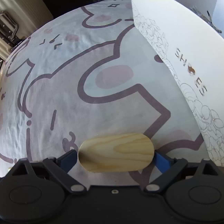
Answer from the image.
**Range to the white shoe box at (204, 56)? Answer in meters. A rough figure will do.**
Depth: 0.09 meters.

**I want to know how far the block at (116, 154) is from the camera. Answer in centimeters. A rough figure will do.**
That's 12 centimeters.

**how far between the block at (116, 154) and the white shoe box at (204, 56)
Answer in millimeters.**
My estimate is 127 millimeters.

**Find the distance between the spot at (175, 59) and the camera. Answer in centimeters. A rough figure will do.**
Close to 14 centimeters.

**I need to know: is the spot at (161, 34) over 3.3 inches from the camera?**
yep

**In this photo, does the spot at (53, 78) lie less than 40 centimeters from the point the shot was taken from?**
yep

